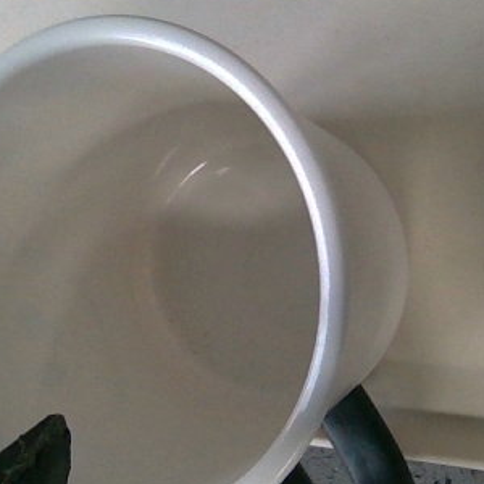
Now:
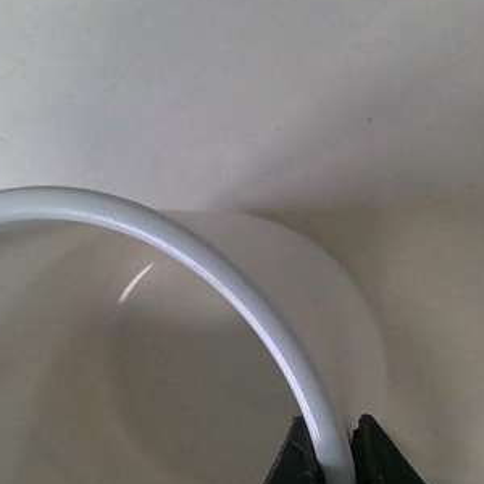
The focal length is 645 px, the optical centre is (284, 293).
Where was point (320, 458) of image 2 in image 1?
on the gripper
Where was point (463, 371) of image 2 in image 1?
[410, 257]
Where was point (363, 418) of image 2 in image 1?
on the gripper
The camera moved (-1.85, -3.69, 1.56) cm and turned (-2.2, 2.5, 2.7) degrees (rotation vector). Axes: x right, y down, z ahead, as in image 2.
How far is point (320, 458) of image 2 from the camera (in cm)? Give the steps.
Same point in image 1: it moves with the camera, so can't triangulate
Estimated depth ≈ 8.6 cm
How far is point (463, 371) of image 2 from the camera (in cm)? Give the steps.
Same point in image 1: (410, 257)
Lens distortion: small
Without the rotation = (410, 257) rotated by (2.2, -2.5, -2.7) degrees = (379, 227)
Disparity in y = 227 − 371 = -144 px
Pixels from centre = 227 − 293 = -66 px
Depth = (focal length × move down − pixels from centre × move ahead) ÷ disparity = (645 × (-3.69) − (-66) × 1.56) ÷ (-144) = (-2380.05 − (-102.96)) ÷ (-144) = -2277.09 ÷ (-144) = 15.8 cm
